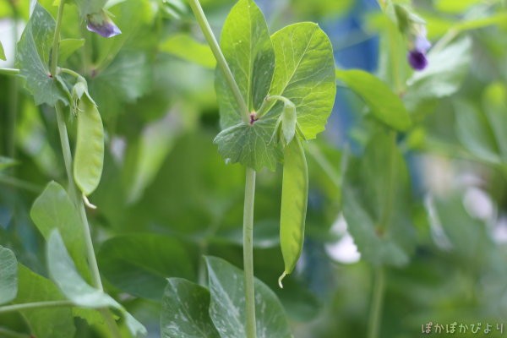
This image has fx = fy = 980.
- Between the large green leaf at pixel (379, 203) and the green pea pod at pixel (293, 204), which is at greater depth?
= large green leaf
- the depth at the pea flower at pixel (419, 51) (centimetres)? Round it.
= 50
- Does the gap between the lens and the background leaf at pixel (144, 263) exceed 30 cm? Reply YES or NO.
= YES
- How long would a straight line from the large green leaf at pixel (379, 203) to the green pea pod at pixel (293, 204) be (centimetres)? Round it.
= 17
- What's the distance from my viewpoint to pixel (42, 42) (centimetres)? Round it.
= 45
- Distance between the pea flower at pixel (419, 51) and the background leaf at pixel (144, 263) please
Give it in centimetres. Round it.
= 18
